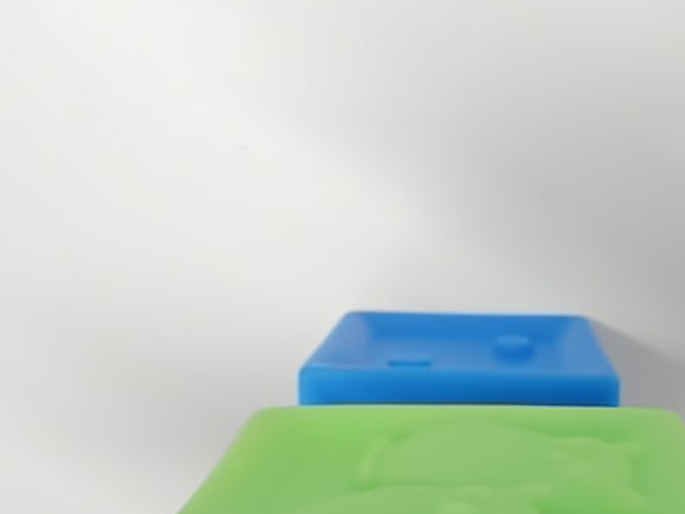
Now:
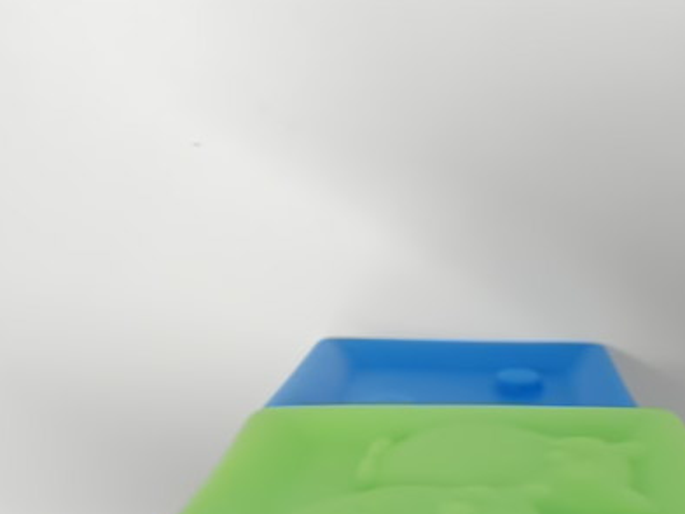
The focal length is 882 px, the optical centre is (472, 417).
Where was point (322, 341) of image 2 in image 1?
[346, 315]
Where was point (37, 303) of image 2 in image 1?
[110, 281]
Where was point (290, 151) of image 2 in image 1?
[323, 154]
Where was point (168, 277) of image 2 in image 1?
[220, 259]
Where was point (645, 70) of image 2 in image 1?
[618, 88]
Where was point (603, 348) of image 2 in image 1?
[587, 321]
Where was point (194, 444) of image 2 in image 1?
[240, 402]
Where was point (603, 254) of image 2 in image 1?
[584, 240]
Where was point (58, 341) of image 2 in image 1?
[127, 314]
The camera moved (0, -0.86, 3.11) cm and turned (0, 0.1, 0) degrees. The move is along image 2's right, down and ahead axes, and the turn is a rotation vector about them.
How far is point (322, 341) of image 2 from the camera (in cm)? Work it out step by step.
In image 1: (346, 315)
Lens distortion: small
Without the rotation = (346, 315) rotated by (0, -0.1, 0) degrees = (344, 315)
Shift in y = 315 - 341 = -26 px
Pixels from centre = 315 - 417 = -102 px
Depth = (focal length · move down - pixels from centre · move ahead) / shift = (882 · (-0.86) - (-102) · 3.11) / (-26) = (-758.52 - (-317.22)) / (-26) = -441.3 / (-26) = 17.0 cm
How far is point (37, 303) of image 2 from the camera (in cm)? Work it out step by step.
In image 1: (110, 281)
Lens distortion: small
Without the rotation = (110, 281) rotated by (0, -0.1, 0) degrees = (108, 281)
Shift in x = 108 - 37 = 71 px
Pixels from centre = 108 - 472 = -364 px
Depth = (focal length · move right - pixels from centre · move ahead) / shift = (882 · 0 - (-364) · 3.11) / 71 = (0 - (-1132.04)) / 71 = 1132.04 / 71 = 15.9 cm
